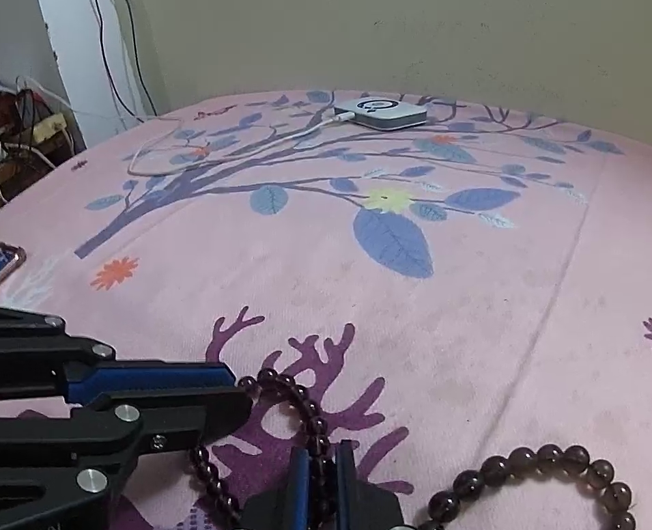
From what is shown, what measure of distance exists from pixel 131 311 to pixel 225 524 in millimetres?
128

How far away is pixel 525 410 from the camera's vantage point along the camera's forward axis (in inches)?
4.83

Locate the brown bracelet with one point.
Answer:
(590, 505)

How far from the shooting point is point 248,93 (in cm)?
61.0

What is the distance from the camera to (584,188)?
0.259 metres

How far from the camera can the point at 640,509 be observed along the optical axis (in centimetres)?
8.5

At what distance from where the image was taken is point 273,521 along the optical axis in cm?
7.6

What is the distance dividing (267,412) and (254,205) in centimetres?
16.4

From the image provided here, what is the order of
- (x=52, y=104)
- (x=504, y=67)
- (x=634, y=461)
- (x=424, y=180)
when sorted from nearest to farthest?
(x=634, y=461) → (x=424, y=180) → (x=504, y=67) → (x=52, y=104)

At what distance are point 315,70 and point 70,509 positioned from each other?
56.4 centimetres

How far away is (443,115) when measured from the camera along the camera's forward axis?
16.65 inches

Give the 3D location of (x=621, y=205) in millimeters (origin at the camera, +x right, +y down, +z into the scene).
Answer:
(203, -53, 238)

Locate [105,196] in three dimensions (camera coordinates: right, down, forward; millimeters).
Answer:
(-204, -73, 354)

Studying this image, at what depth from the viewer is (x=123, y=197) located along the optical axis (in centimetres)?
33.8

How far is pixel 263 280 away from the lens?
20.1 cm

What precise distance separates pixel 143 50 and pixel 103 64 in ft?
0.261

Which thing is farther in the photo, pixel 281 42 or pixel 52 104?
pixel 52 104

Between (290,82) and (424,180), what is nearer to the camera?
(424,180)
